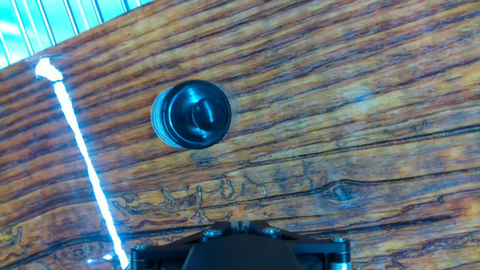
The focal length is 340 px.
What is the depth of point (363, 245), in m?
0.40
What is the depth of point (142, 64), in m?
0.43
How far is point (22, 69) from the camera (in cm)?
47.7
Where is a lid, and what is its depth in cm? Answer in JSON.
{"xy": [196, 108], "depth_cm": 27.2}
